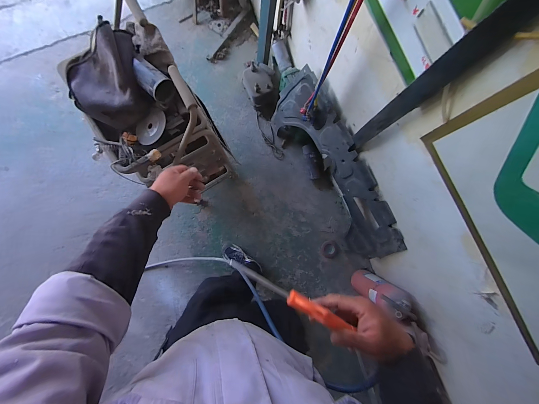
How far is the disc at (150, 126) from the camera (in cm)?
63.7
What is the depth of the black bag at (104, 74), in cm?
60.0
